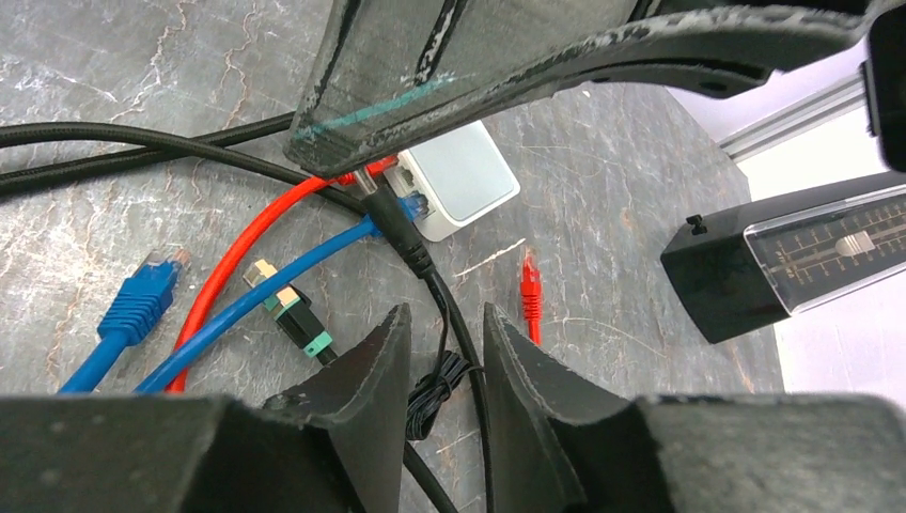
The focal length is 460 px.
Which would be closer to the fingertips, the small pale box seen at <462, 177> or the green-tipped connector seen at <291, 316>?
(1) the small pale box (2) the green-tipped connector
2

side-to-side offset of the loose red plug seen at <529, 291> from fingertips
(1) 5cm to the right (2) 5cm to the left
1

If the gripper moves 3cm in the direction it points, is it still short of the loose red plug seen at <529, 291>, or not?
(1) No (2) Yes
2

